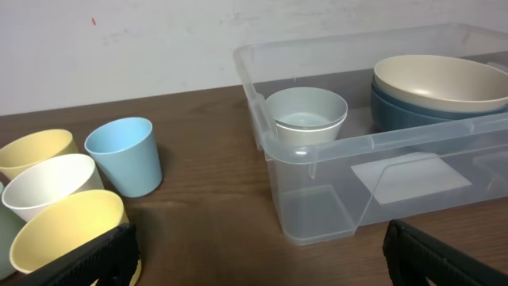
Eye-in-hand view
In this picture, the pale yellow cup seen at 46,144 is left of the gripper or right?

left

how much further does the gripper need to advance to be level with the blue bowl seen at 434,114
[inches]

around 9 in

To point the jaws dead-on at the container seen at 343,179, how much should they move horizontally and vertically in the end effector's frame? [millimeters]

right 72 mm and down 47 mm

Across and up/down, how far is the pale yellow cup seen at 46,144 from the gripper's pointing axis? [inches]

left 10 in and down 3 in

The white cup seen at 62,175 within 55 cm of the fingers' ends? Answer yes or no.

yes

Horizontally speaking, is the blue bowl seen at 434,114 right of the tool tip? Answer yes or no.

yes

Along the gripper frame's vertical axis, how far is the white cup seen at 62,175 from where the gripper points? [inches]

down 3 in

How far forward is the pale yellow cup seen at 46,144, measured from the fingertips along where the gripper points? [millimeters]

around 217 mm

